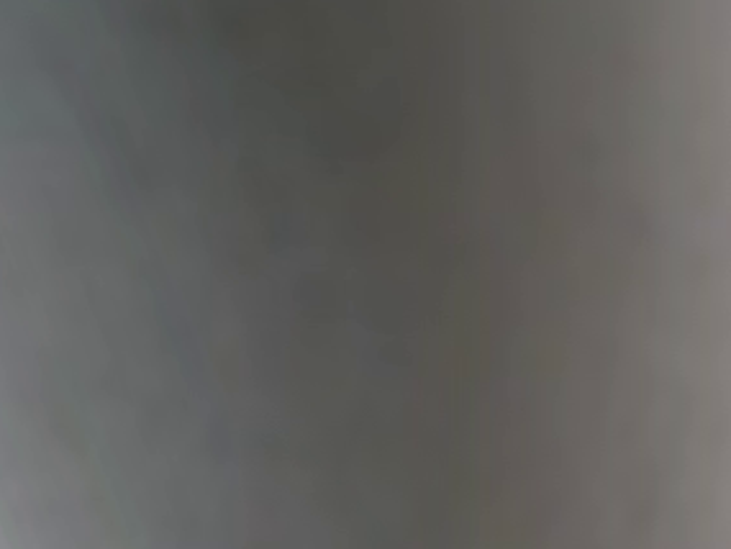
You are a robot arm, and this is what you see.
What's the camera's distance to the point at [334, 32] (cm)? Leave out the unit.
4.4

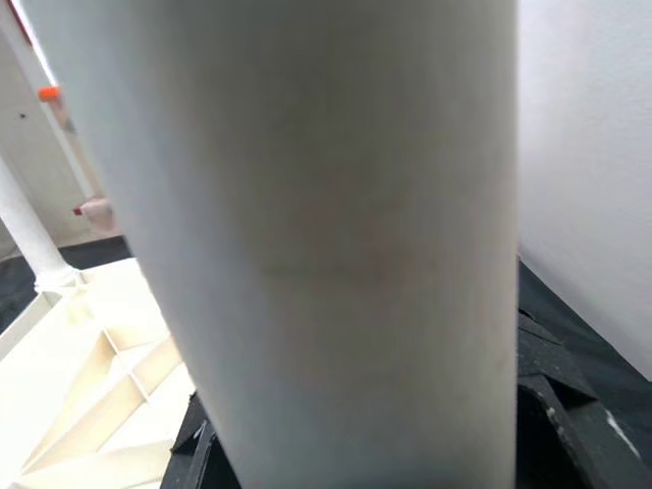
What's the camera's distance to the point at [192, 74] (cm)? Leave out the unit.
4.0

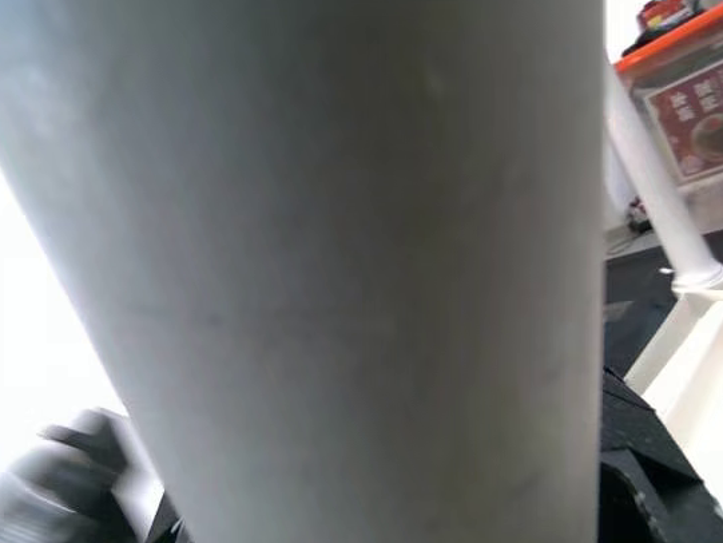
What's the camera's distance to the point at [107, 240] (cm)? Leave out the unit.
5.1

